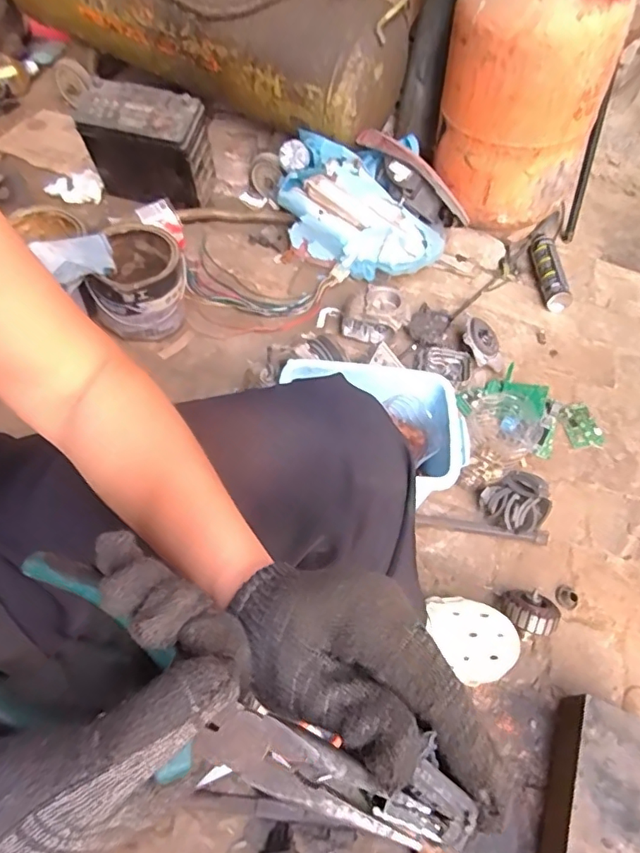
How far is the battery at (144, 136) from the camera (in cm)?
113.6
